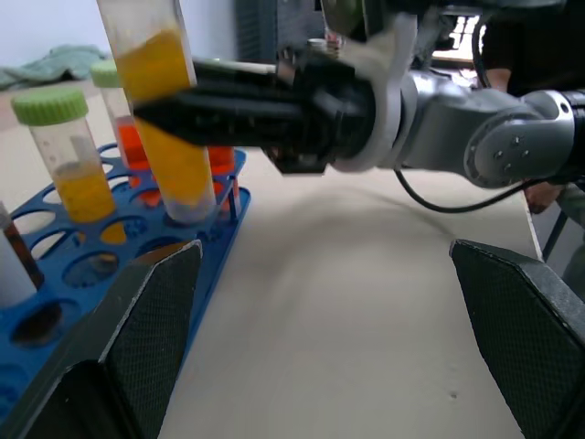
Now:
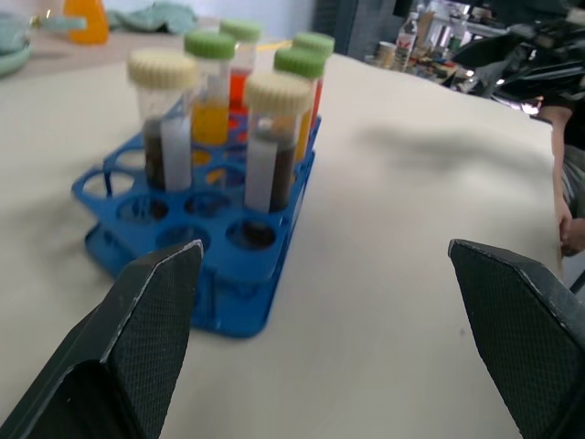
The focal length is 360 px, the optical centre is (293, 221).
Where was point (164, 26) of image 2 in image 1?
[67, 72]
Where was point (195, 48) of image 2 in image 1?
[41, 114]
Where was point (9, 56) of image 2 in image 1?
out of view
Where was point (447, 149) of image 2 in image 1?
hidden
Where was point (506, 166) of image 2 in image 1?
hidden
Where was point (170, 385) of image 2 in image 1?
on the gripper
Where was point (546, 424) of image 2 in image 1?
on the gripper
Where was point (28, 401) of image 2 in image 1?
on the gripper
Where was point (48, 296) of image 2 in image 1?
out of view
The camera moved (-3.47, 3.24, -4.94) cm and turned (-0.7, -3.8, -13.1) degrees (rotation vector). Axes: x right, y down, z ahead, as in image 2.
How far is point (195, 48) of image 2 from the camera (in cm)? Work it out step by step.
Match in image 1: (41, 114)
Lens distortion: too large to triangulate
Depth: about 23.3 cm
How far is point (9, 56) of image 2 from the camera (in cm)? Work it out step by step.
Match in image 1: out of view, so can't triangulate
Depth: about 41.5 cm
